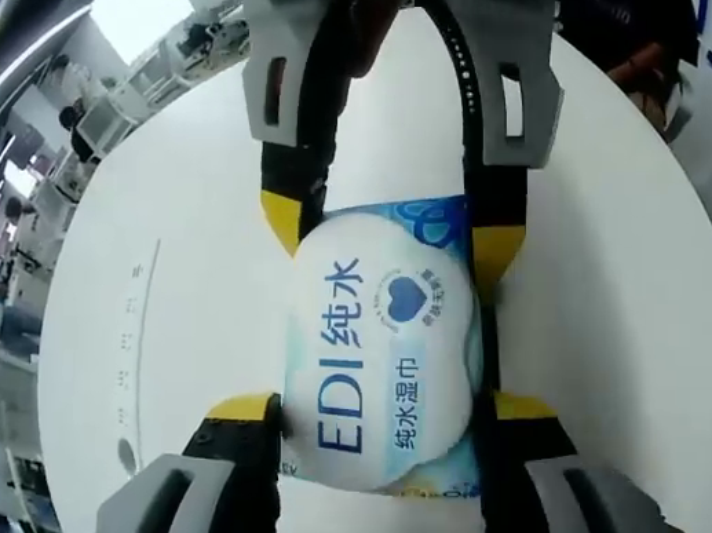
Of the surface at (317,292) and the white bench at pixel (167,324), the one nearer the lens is the surface at (317,292).
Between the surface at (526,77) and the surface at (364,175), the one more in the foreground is the surface at (526,77).
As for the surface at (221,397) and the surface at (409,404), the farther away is the surface at (221,397).
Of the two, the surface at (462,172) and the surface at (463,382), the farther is the surface at (462,172).
